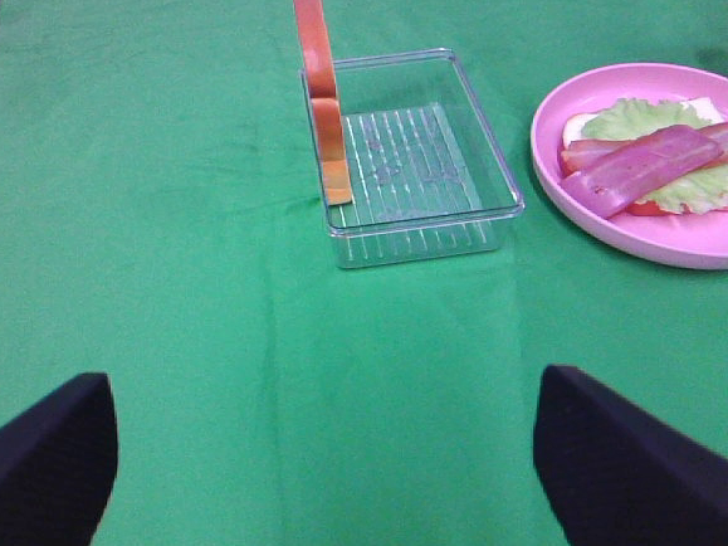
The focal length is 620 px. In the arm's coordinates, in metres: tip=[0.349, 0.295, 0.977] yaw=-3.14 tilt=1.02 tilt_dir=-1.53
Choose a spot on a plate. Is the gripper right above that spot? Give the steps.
Plate: at (693, 242)
Where the gripper would land: below the picture
Offset right in the picture ~ 0.253 m
Offset up in the picture ~ 0.224 m
Picture right, in the arm's axes = (cos(yaw), sin(yaw)) = (cos(-3.14), sin(-3.14)) = (-1.000, -0.002)
Picture up, in the arm's axes = (-sin(yaw), cos(yaw)) = (0.002, -1.000)
Move = offset right * picture right + offset up * picture up = 0.253 * (-1.000, -0.002) + 0.224 * (0.002, -1.000) = (-0.253, -0.225) m
Goal = tip + move = (0.349, 0.295) + (-0.253, -0.225) = (0.096, 0.070) m
Distance to move = sqrt((-0.253)**2 + (-0.225)**2) = 0.339 m
Lined up (within 0.02 m)? 0.339 >= 0.02, so no
